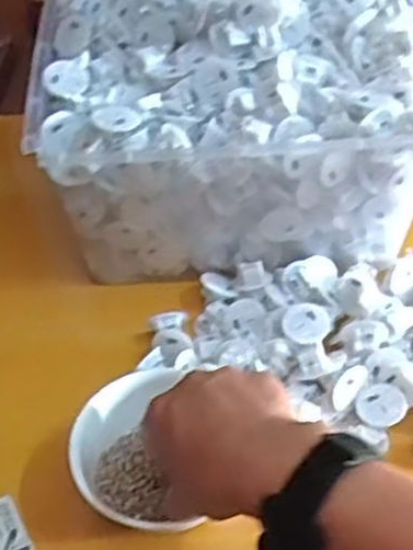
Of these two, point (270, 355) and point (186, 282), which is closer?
point (270, 355)

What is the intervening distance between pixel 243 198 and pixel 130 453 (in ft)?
0.644

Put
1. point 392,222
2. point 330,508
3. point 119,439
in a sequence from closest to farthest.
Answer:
point 330,508
point 119,439
point 392,222

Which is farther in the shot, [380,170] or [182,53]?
[182,53]

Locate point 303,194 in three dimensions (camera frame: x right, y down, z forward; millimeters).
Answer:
(70, -57, 611)

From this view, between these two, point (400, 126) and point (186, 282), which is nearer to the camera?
point (400, 126)

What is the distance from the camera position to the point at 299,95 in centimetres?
60.6

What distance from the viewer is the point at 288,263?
668 millimetres

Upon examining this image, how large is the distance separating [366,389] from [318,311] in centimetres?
6.6

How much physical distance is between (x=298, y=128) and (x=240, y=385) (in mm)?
223

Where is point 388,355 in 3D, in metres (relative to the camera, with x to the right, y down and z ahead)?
(0.128, 0.057, 0.587)

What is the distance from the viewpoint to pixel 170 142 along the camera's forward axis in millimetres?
578

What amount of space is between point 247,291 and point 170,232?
0.074 m

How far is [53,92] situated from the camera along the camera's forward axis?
628 millimetres

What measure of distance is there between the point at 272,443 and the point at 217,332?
0.226 m

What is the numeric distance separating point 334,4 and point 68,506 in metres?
0.435

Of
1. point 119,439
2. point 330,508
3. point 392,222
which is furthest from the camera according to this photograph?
point 392,222

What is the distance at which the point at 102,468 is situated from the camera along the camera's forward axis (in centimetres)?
53.8

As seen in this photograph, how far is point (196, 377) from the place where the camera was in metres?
0.477

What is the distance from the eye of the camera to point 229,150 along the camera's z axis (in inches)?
22.74

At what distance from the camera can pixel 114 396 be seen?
0.552 meters

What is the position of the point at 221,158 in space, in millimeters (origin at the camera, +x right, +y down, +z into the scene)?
(10, -78, 581)

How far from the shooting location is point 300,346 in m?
0.592
